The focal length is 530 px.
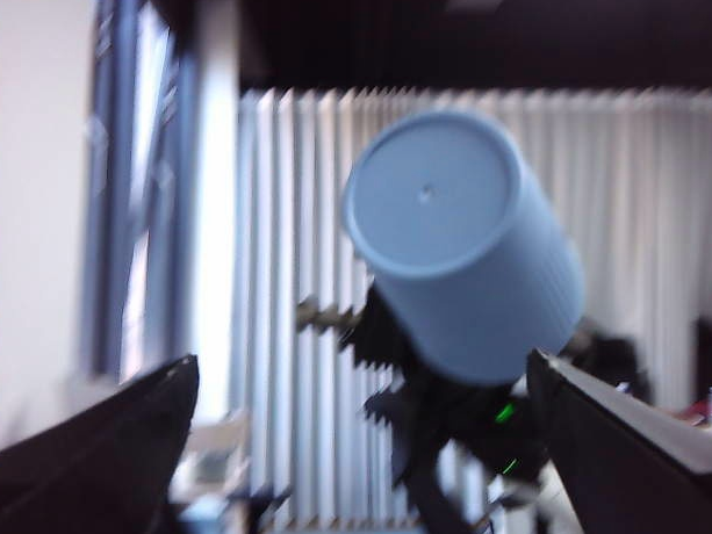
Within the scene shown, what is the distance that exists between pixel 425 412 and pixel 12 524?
0.963 feet

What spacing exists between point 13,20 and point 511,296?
4.603ft

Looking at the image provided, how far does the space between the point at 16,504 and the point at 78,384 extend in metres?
1.521

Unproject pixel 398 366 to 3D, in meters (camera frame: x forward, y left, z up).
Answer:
(0.334, -0.027, -0.063)

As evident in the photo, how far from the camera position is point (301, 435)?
3556 millimetres

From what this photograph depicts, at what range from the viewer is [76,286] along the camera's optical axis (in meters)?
1.497

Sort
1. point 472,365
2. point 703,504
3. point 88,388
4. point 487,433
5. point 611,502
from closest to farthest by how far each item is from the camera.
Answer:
1. point 703,504
2. point 611,502
3. point 472,365
4. point 487,433
5. point 88,388

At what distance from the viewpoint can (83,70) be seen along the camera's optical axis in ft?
4.822

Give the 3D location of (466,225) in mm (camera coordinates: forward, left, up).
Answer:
(175, -37, 14)

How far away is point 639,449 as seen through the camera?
8.9 cm

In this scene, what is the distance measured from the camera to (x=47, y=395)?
1.388 metres

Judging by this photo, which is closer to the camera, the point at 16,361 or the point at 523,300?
the point at 523,300

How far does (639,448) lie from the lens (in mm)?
89

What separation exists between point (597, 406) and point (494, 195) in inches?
3.46

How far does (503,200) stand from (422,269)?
3.5 cm

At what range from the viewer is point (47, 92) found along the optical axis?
51.70 inches

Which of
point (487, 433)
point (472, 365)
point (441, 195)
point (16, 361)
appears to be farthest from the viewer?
point (16, 361)

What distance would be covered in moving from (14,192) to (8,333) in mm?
324

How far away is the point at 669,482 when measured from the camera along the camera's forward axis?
0.082 metres

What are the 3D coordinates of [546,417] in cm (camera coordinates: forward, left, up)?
(12.1, -4.4, -3.4)

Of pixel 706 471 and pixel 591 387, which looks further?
pixel 591 387

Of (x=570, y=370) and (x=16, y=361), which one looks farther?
(x=16, y=361)

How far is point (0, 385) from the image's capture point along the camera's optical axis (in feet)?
3.930
